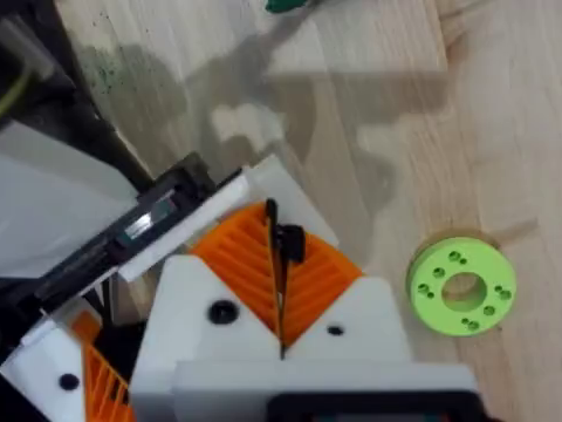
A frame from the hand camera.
Query: What's the minimum gripper opening that fits around the round green disc at (464, 315)? A rough figure will do. Reply in plain English.
Result: 9 cm wide.
Query: Which is closer to where the photo was taken from, the small black screw at (223, 311) or the round green disc at (464, 315)? Reply in plain English.
Result: Looks like the small black screw.
